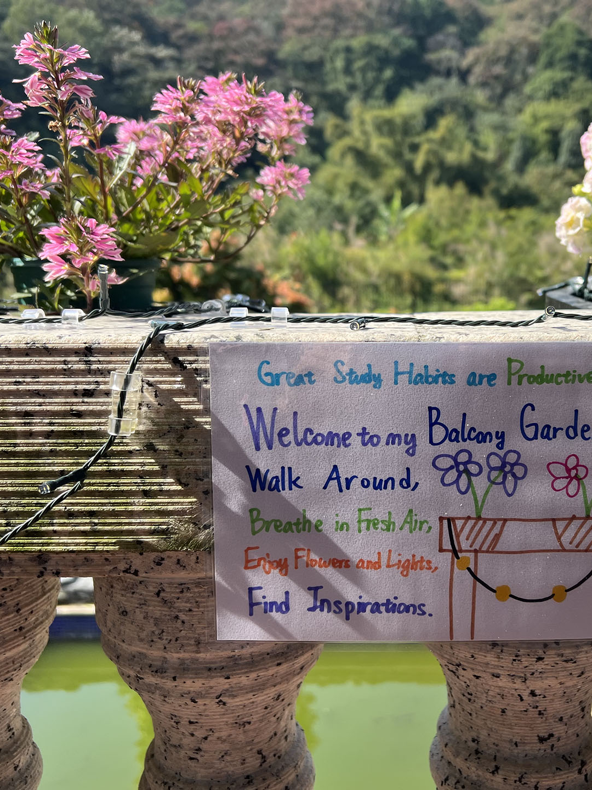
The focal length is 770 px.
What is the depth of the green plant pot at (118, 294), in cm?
100.3
